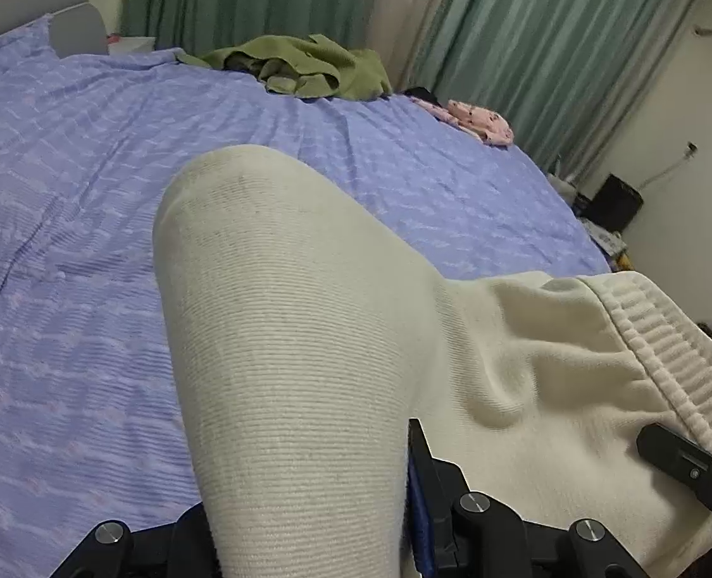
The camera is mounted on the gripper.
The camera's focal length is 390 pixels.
> Please compute the straight-line distance between the spot at [262, 561] and the spot at [474, 295]. Give it in metres. Digits only.
0.18
> Calculate the distance from the spot at [587, 176] to the spot at [542, 193]. Give it in metres. Digits only.
1.80
> If I'm looking through this camera, how far away is the spot at [545, 137]? Give it in metres. Digits only.
2.36
> Out of the spot at [343, 468] and the spot at [542, 193], which one is the farther away?
spot at [542, 193]
